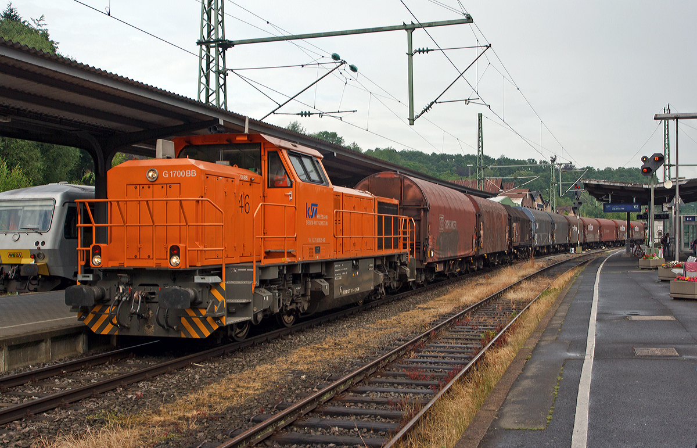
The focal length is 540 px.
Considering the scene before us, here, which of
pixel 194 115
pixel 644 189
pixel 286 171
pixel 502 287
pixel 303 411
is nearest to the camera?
pixel 303 411

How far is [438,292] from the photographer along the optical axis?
56.9 feet

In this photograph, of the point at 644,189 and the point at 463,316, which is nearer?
the point at 463,316

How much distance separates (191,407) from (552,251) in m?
43.5

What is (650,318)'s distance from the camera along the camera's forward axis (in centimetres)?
1130

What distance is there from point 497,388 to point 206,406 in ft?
11.6

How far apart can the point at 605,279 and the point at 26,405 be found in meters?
19.6

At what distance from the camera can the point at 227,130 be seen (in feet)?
44.9

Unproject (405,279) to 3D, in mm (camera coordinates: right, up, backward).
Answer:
(1665, -1605, -15797)

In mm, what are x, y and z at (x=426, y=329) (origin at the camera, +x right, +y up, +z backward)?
(1546, -2097, -10828)

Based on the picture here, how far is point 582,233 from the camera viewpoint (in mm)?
53188

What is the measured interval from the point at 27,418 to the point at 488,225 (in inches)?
809

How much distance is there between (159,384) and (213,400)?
105 cm

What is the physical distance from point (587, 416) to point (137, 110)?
9.63 metres

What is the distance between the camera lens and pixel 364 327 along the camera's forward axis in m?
11.2

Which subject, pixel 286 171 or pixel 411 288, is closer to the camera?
pixel 286 171

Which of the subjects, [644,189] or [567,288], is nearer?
[567,288]

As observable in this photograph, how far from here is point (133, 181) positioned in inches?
330

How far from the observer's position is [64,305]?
11469 millimetres

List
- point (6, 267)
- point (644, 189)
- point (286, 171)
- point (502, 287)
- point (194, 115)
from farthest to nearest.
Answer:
point (644, 189)
point (502, 287)
point (6, 267)
point (194, 115)
point (286, 171)

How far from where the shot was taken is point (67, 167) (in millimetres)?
36344

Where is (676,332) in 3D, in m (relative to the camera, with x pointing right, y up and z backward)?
(5.94, -1.95, -9.82)

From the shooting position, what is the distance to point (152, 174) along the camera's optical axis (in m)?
8.20
